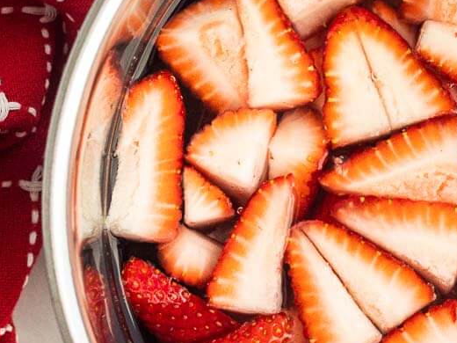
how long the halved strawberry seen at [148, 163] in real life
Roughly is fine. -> about 4 cm
